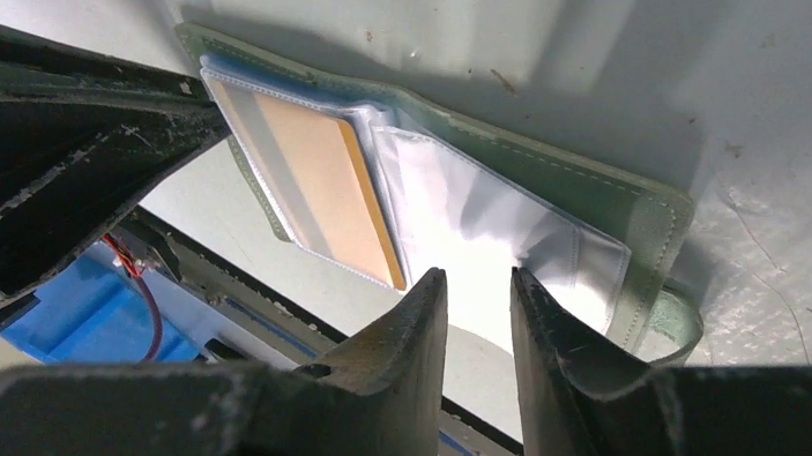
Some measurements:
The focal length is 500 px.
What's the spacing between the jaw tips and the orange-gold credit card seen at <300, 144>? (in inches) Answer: 2.7
